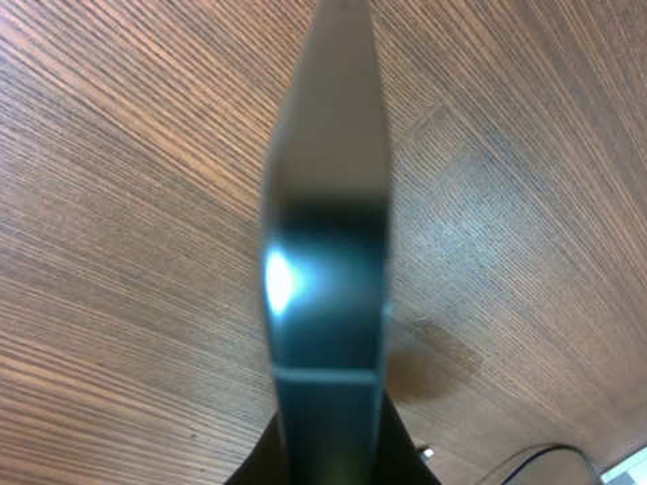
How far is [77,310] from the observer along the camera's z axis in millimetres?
217

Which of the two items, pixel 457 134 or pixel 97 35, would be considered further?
pixel 457 134

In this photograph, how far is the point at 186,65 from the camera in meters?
0.169

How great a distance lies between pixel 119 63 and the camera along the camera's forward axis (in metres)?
0.164

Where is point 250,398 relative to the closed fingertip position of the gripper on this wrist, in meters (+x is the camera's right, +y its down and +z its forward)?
(-0.049, 0.066, 0.188)

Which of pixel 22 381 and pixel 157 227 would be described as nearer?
pixel 157 227

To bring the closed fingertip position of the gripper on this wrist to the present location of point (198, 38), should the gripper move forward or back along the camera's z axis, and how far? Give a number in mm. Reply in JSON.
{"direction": "forward", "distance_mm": 70}

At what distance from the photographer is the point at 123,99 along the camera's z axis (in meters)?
0.171

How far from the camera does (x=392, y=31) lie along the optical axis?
18.0cm

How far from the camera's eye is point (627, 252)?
11.50 inches

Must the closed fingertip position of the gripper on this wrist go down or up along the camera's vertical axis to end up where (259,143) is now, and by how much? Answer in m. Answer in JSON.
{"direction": "up", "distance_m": 0.077}

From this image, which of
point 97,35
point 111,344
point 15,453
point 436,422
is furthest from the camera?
point 436,422

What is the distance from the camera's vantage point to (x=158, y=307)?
0.746 feet

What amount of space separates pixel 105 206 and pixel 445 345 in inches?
8.93

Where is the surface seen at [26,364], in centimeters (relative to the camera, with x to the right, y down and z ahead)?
(-15.4, 6.3, 22.9)

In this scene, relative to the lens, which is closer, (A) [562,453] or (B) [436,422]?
(B) [436,422]

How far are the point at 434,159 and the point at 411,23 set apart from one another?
2.56 inches

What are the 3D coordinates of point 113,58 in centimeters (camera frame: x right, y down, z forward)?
(-7.7, -6.8, 16.3)

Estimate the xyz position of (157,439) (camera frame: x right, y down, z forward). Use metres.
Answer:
(-0.108, 0.128, 0.284)

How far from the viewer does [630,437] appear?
46.7 cm

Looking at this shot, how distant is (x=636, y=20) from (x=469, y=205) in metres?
0.115

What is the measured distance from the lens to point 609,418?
42.7 cm

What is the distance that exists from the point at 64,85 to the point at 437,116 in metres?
0.156

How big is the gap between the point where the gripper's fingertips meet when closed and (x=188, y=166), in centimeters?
13.2

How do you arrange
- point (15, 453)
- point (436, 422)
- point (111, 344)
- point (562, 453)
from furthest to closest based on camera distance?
point (562, 453) > point (436, 422) > point (15, 453) > point (111, 344)

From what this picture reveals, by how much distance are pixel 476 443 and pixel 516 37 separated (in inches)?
13.43

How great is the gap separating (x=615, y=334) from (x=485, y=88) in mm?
261
